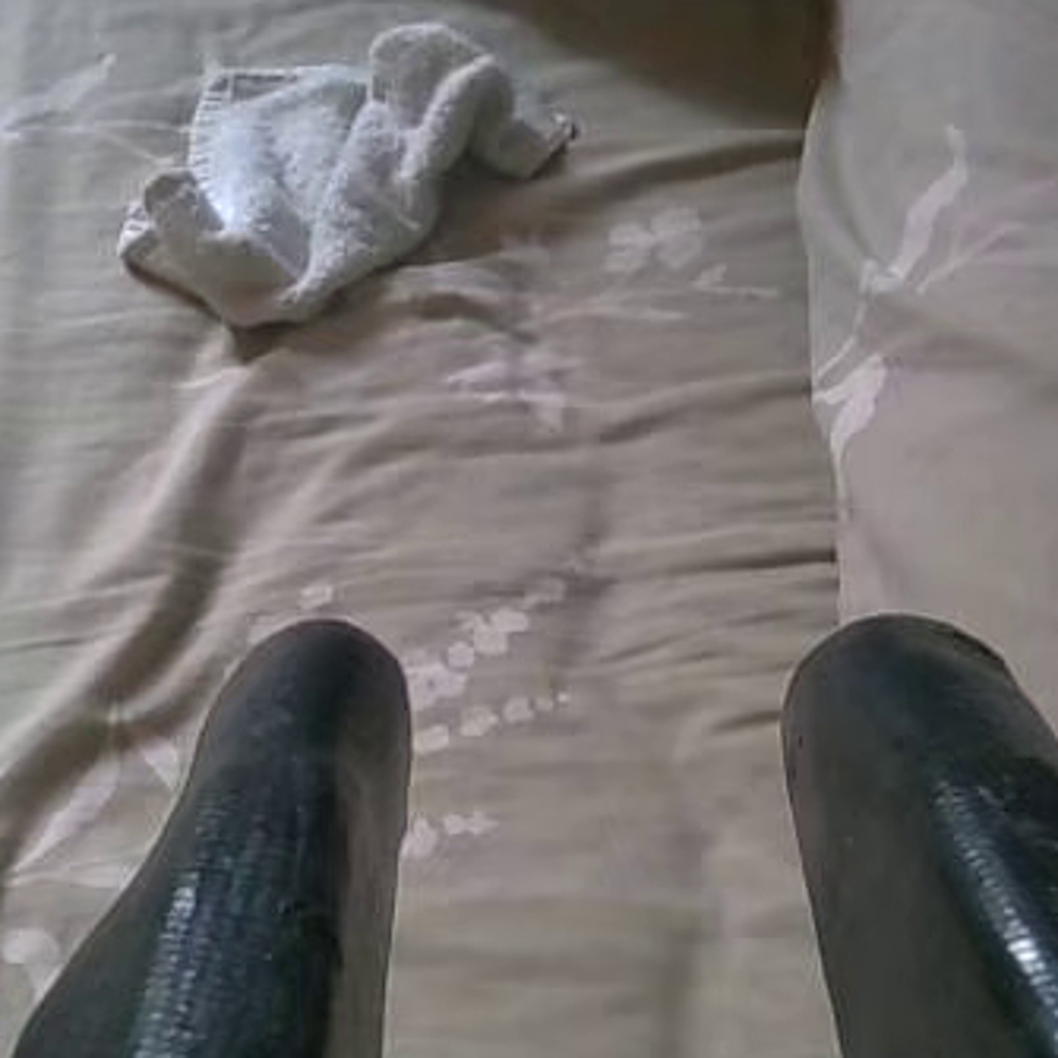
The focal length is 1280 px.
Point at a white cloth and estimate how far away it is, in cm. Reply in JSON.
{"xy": [304, 191], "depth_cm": 55.2}
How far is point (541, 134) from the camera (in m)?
0.57
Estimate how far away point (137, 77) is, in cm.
63.1
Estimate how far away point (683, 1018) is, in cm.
35.7
